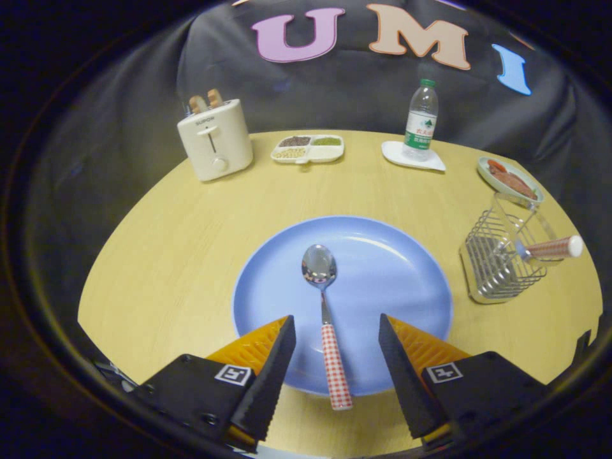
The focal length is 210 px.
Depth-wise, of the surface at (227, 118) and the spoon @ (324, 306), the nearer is the spoon @ (324, 306).
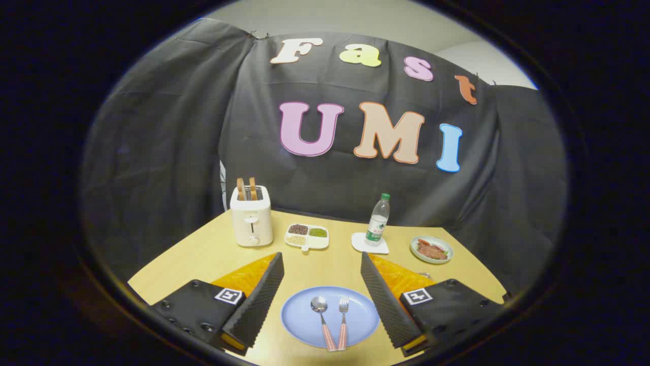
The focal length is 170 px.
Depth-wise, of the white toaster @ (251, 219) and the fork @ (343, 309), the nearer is the fork.
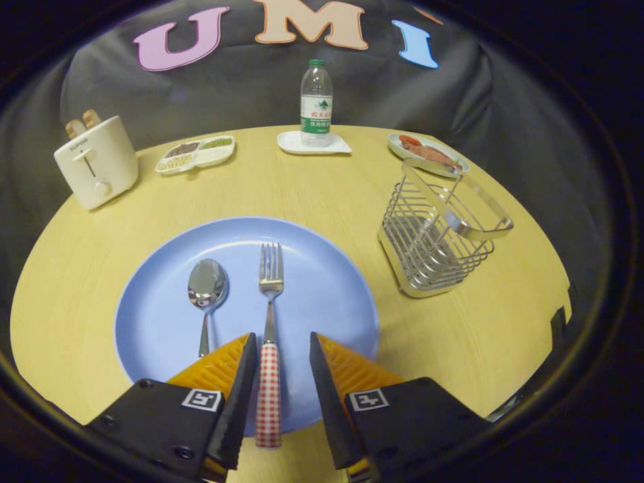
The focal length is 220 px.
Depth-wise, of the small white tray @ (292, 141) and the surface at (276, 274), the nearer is the surface at (276, 274).
